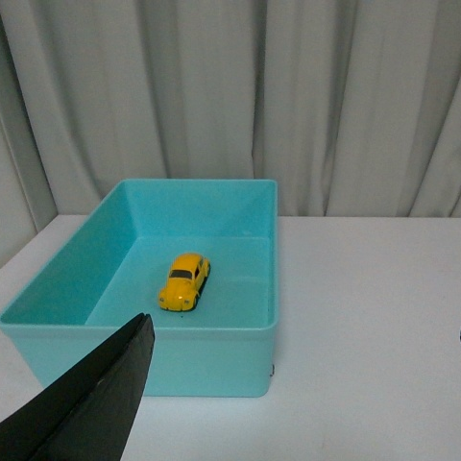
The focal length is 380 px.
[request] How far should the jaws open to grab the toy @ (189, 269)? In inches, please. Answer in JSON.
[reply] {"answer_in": 1.7}
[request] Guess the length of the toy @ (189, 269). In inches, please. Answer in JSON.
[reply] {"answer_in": 3.1}
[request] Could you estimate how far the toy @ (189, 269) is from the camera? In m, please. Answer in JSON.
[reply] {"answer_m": 0.469}
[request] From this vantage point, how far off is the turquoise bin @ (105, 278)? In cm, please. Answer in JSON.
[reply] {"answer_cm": 50.7}
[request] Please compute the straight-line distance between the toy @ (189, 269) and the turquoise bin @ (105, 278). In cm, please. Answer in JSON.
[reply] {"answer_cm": 12.7}
